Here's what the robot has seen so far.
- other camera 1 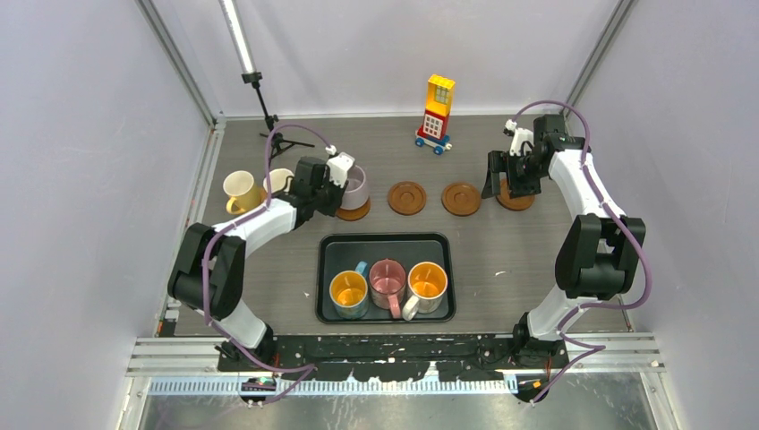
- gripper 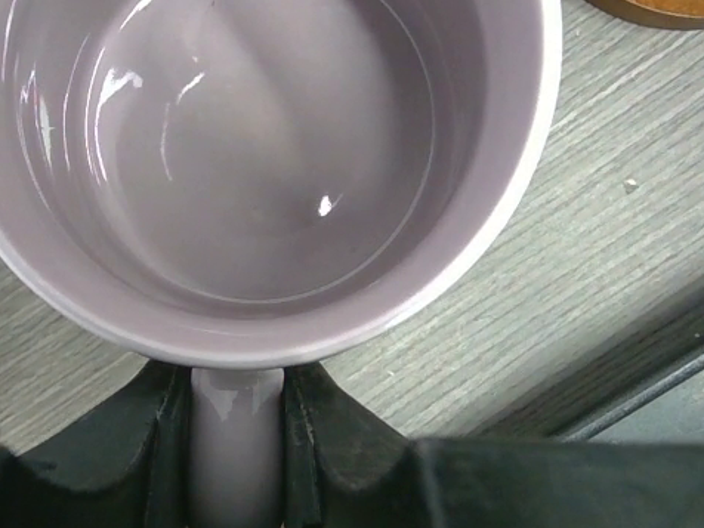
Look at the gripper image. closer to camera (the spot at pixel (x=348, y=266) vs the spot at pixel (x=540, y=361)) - the spot at pixel (x=348, y=266)
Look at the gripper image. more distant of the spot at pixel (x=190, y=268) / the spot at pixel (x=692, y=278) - the spot at pixel (x=692, y=278)
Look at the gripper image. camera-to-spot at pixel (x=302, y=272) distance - 5 inches
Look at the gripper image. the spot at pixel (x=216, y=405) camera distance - 4 inches
